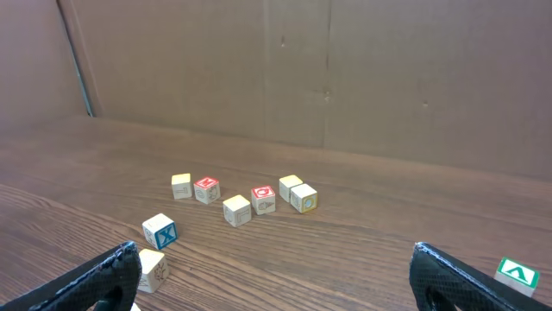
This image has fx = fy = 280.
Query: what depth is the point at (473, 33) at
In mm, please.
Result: 463
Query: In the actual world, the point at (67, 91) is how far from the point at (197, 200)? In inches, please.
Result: 32.5
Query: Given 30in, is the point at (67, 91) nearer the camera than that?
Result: No.
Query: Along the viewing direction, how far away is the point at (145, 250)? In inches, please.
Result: 12.7
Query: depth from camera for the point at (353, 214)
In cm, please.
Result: 42.3
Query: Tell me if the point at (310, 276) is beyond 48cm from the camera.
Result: No.
